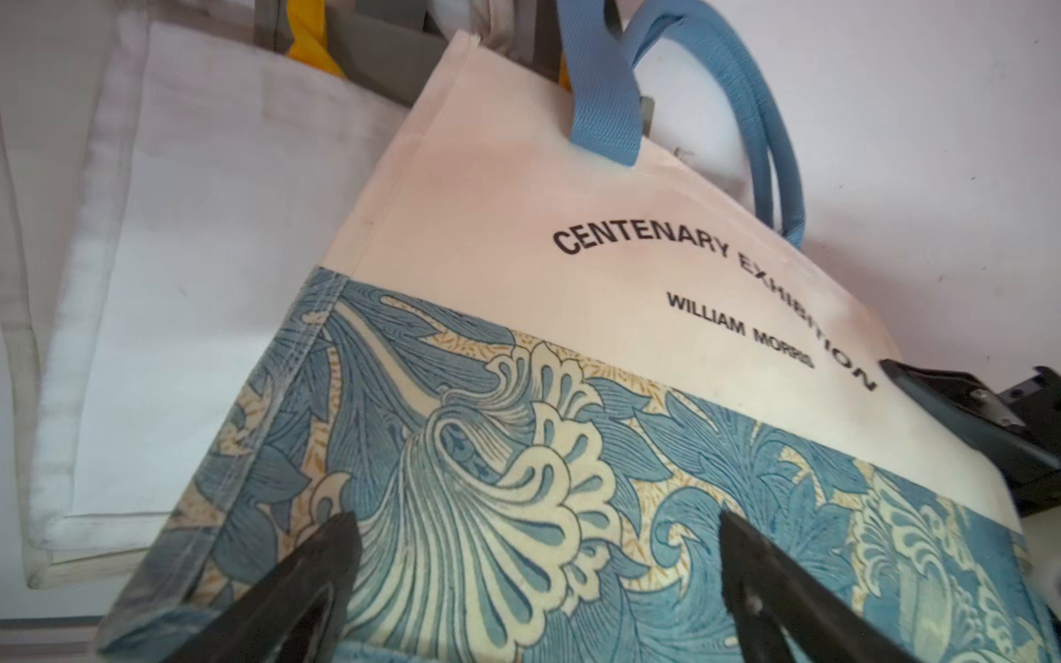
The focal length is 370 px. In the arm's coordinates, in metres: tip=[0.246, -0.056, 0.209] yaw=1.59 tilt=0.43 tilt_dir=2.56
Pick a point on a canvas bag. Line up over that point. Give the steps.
Canvas bag: pixel (561, 364)
Where the gripper would land: (514, 484)
Error right in the picture ≈ 0.025 m
Error up in the picture ≈ 0.031 m
Picture right, in the arm's axes = (cos(yaw), sin(yaw)) = (cos(1.59), sin(1.59)) = (-0.019, 1.000)
Picture up, in the arm's axes = (-sin(yaw), cos(yaw)) = (-1.000, -0.019)
Move = error right × picture right + error up × picture up = 0.025 × (-0.019, 1.000) + 0.031 × (-1.000, -0.019) = (-0.031, 0.024) m
New position = tip + move = (0.246, -0.056) + (-0.031, 0.024) = (0.215, -0.032) m
Distance to move = √((-0.031)² + 0.024²) = 0.039 m
Already lined up (within 0.02 m)? 0.039 ≥ 0.02, so no
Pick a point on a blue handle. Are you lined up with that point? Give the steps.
Blue handle: pixel (605, 130)
Where the gripper would land: (514, 484)
Error right in the picture ≈ 0.069 m
Error up in the picture ≈ 0.136 m
Picture right, in the arm's axes = (cos(yaw), sin(yaw)) = (cos(1.59), sin(1.59)) = (-0.019, 1.000)
Picture up, in the arm's axes = (-sin(yaw), cos(yaw)) = (-1.000, -0.019)
Move = error right × picture right + error up × picture up = 0.069 × (-0.019, 1.000) + 0.136 × (-1.000, -0.019) = (-0.137, 0.066) m
New position = tip + move = (0.246, -0.056) + (-0.137, 0.066) = (0.109, 0.010) m
Distance to move = √((-0.137)² + 0.066²) = 0.152 m
Lined up (within 0.02 m)? 0.152 ≥ 0.02, so no
